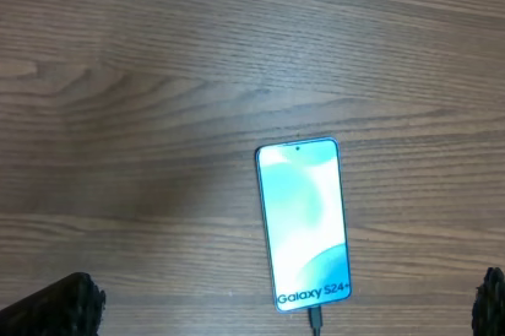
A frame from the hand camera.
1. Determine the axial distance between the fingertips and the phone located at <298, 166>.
About 24.9 cm.
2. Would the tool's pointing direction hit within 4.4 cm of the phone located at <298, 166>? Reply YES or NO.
NO
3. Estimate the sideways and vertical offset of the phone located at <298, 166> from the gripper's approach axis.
Right 0.6 cm and down 9.5 cm.
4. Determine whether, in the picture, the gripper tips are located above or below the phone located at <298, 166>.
Below.
